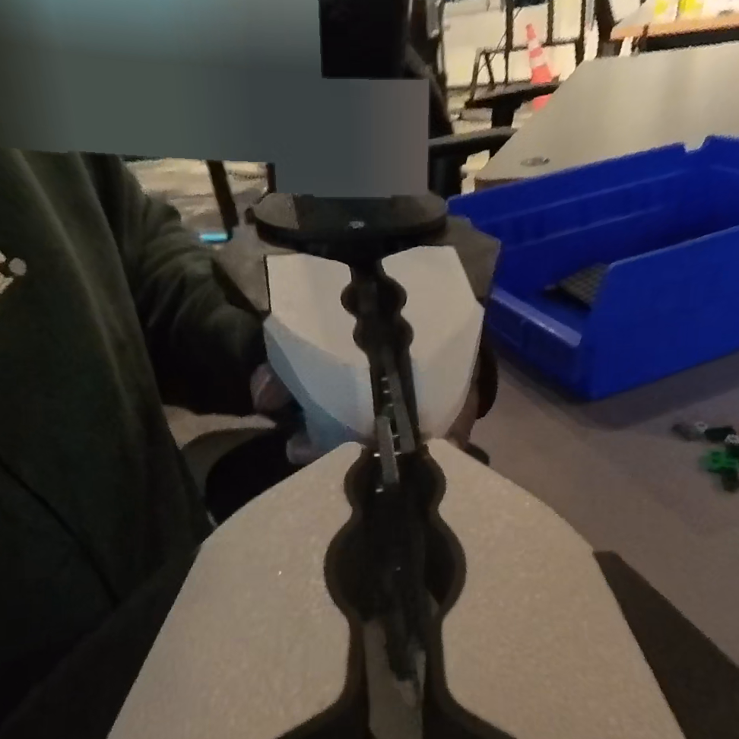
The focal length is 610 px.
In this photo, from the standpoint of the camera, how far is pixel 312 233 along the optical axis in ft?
0.740

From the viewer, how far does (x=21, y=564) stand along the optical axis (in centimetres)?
18.8

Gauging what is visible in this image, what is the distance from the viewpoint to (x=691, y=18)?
2.658 meters

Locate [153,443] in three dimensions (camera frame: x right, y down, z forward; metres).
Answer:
(-0.099, 0.038, 0.285)

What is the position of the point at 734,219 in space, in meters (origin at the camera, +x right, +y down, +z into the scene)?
(0.346, -0.133, 0.603)

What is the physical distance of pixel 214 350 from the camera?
36.4 centimetres

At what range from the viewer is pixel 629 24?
8.729 ft

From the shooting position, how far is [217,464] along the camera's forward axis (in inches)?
16.32

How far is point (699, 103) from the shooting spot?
1.066 metres

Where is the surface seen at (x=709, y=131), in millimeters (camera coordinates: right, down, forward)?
(474, -313, 911)

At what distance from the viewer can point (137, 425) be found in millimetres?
274

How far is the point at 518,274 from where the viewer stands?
586 mm
